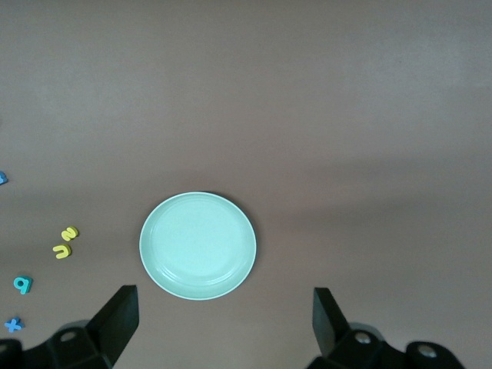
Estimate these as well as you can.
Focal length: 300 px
1. What side-to-side motion aligns the claw with the blue plate seen at column 197, row 237?
(a) 76 mm to the right
(b) 76 mm to the left
b
